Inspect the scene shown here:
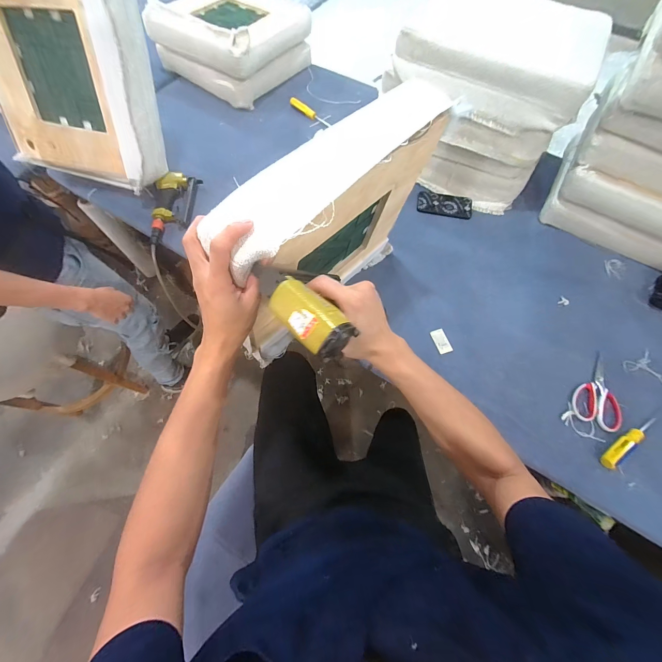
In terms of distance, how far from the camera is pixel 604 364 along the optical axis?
0.727 metres

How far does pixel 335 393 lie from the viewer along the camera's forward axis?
1.469 meters

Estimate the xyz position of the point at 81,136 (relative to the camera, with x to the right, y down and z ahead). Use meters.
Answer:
(-0.692, -0.540, 0.838)

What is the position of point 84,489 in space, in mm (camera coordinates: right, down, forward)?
(-1074, 689, 1313)

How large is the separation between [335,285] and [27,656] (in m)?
1.926

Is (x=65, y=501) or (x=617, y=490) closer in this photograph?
(x=617, y=490)

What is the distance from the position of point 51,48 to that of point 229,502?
118.9 centimetres

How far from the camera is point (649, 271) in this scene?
2.635 feet

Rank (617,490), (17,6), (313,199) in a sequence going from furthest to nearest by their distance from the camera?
(17,6)
(617,490)
(313,199)

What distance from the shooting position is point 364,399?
4.881 ft

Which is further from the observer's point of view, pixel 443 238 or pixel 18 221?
pixel 443 238

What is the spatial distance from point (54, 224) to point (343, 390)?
1.184 m

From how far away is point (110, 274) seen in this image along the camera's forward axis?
85.6 centimetres

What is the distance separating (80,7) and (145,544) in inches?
42.91

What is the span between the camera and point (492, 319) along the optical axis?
75.9cm

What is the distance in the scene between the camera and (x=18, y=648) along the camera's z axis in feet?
3.815

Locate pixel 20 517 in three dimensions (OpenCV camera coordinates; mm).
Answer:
(-1317, 791, 1281)

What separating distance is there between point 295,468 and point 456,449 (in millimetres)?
330

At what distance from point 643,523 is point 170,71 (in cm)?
192.9

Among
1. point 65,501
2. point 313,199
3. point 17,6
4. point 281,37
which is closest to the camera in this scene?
point 313,199

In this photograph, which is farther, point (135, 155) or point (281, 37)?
point (281, 37)

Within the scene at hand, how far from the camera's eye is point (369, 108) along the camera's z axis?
43.8 cm

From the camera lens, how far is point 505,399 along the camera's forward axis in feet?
2.225
